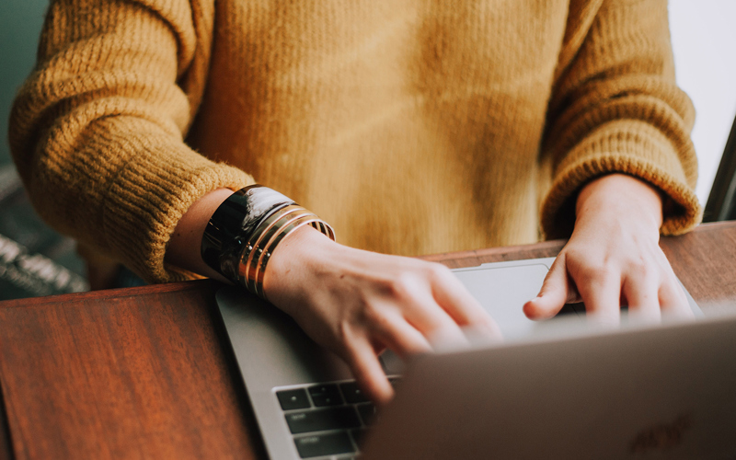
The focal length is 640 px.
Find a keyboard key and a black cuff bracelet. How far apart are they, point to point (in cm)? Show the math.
Keyboard key: at (323, 419), depth ≈ 32.9 cm
Black cuff bracelet: at (252, 234), depth ≈ 40.1 cm
Gap across the image ≈ 10.7 cm
Depth gap = 40.1 − 32.9 = 7.2 cm
Straight-line distance = √(gap across the image² + depth gap²) = √(10.7² + 7.2²) = 12.9 cm
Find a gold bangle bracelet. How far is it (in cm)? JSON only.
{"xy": [270, 243], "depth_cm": 39.8}
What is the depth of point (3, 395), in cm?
32.6
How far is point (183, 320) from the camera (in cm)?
38.3
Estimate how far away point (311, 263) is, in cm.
39.3
